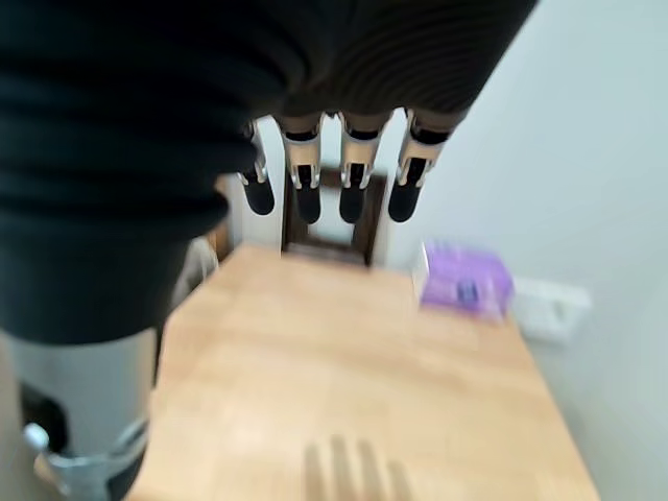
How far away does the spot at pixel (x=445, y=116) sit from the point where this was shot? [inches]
Close to 3.2 in.
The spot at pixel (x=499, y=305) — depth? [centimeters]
60.9 cm, roughly.
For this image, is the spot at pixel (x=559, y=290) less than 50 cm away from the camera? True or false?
false
